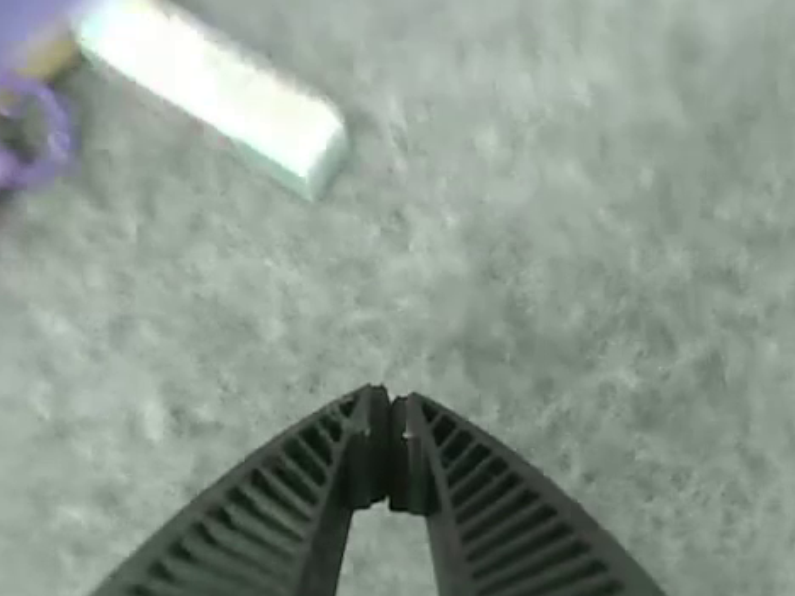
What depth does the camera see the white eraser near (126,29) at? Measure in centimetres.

Somewhere near 16.5 cm.

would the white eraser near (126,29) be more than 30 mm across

no

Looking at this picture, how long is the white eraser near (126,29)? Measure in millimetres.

That's around 67 mm.

